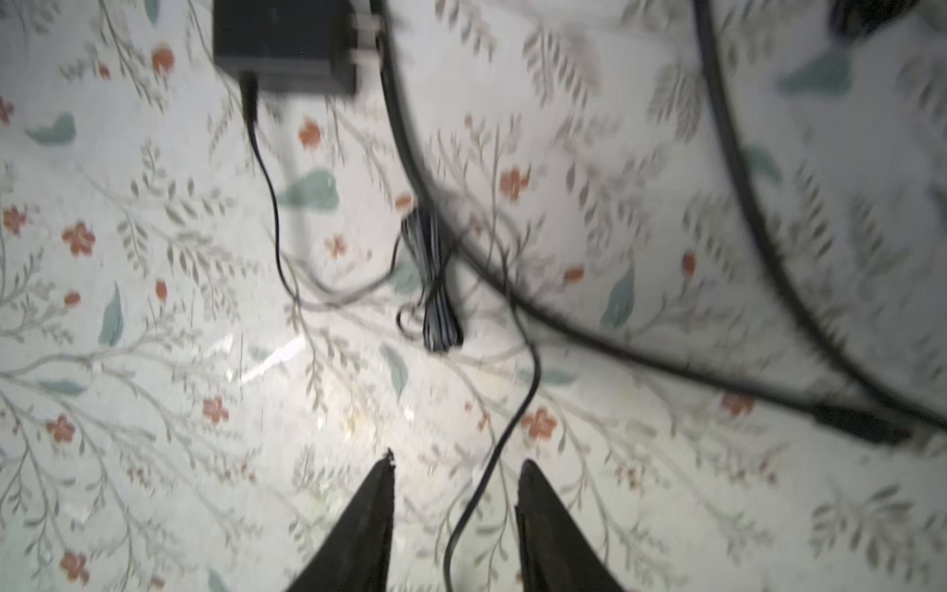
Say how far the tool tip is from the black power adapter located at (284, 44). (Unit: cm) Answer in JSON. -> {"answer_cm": 15.7}
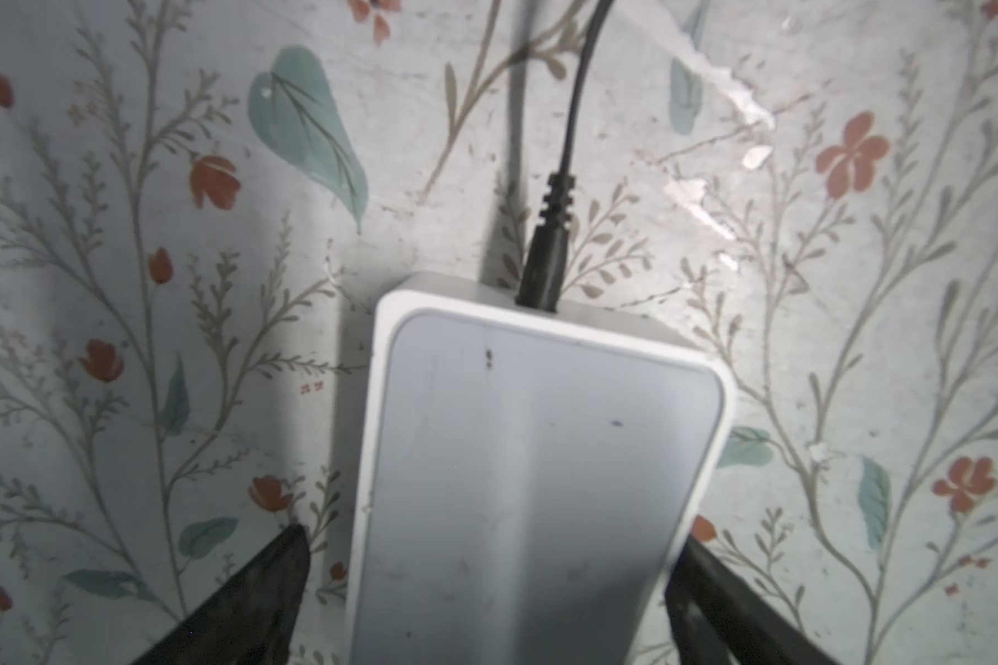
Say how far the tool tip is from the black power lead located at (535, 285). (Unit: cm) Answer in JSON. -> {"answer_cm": 6.4}
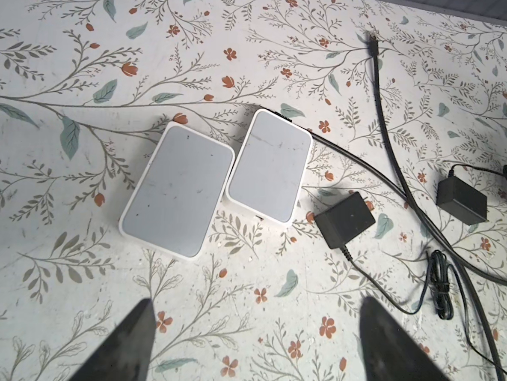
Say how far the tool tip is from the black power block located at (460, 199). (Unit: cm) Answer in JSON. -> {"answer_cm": 34.9}
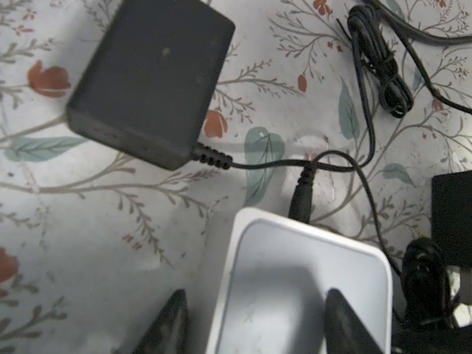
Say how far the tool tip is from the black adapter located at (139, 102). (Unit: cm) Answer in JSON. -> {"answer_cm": 6.9}
